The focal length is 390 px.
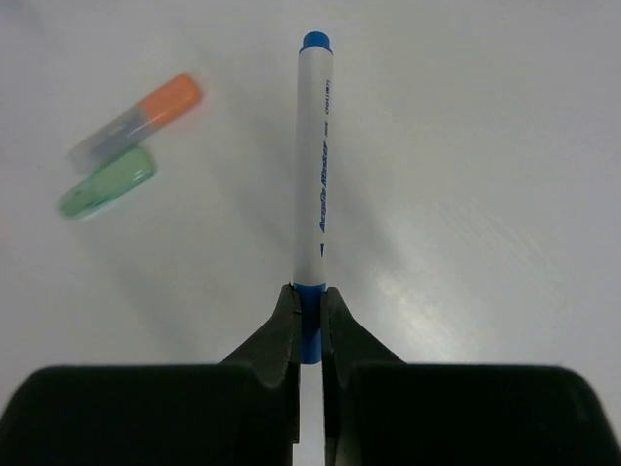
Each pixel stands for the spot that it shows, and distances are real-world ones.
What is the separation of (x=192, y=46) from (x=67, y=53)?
0.341ft

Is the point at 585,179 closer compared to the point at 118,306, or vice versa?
the point at 585,179

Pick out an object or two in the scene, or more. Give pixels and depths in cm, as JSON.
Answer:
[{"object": "pen", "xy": [314, 174], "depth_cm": 14.3}]

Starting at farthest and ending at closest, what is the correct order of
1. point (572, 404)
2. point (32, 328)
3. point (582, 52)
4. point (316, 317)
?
point (32, 328), point (582, 52), point (316, 317), point (572, 404)

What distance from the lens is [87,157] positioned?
1.033 feet

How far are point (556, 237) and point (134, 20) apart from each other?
36.9cm

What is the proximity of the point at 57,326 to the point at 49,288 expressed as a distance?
0.109 feet

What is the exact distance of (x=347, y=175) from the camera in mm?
300

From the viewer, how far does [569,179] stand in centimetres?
28.4

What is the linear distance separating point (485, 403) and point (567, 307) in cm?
31.6

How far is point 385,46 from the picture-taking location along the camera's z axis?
294 millimetres

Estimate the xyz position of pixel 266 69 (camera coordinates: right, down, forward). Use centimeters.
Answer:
(-3.4, -12.6, 30.3)

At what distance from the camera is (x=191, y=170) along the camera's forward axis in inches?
12.27

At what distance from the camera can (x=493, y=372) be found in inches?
1.33

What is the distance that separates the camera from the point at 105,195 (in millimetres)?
309

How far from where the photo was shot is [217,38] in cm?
30.6

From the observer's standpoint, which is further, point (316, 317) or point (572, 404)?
point (316, 317)

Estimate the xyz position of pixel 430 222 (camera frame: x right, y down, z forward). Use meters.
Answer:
(0.092, -0.008, 0.295)
